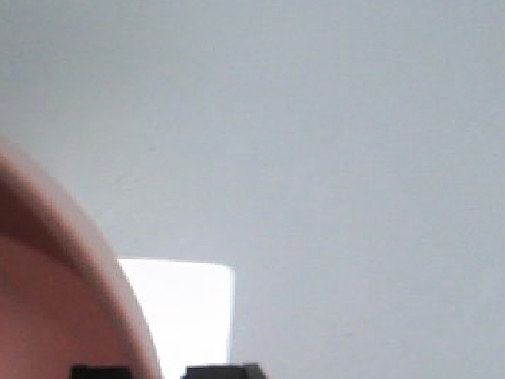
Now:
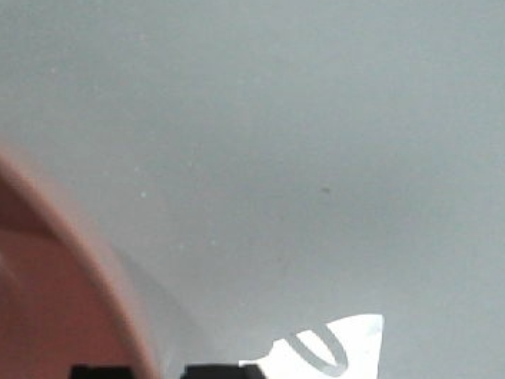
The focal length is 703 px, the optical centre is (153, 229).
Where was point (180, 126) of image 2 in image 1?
[63, 109]
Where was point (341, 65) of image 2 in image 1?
[168, 72]
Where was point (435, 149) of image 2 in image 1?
[226, 129]
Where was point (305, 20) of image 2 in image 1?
[145, 42]
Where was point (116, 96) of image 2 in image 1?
[18, 87]
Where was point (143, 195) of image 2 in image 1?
[37, 155]
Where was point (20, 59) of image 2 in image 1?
out of view
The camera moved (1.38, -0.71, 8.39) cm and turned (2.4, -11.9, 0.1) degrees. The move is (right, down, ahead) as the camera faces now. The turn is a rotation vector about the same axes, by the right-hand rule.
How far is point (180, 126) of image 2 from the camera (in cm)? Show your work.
Match in image 1: (63, 109)
Lens distortion: small
Without the rotation = (63, 109) rotated by (-2.4, 11.9, -0.1) degrees = (210, 140)
Parallax in x = 210 - 180 = 30 px
Pixels from centre = 210 - 153 = 57 px
Depth = (focal length × move right - pixels from centre × move ahead) / parallax = (703 × 1.38 - 57 × 8.39) / 30 = (970.14 - 478.23) / 30 = 491.91 / 30 = 16.4 cm
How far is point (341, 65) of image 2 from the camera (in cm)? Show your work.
Match in image 1: (168, 72)
Lens distortion: small
Without the rotation = (168, 72) rotated by (-2.4, 11.9, -0.1) degrees = (316, 99)
Parallax in y = 99 - 65 = 34 px
Pixels from centre = 99 - 229 = -130 px
Depth = (focal length × move down - pixels from centre × move ahead) / parallax = (703 × (-0.71) - (-130) × 8.39) / 34 = (-499.13 - (-1090.7)) / 34 = 591.57 / 34 = 17.4 cm
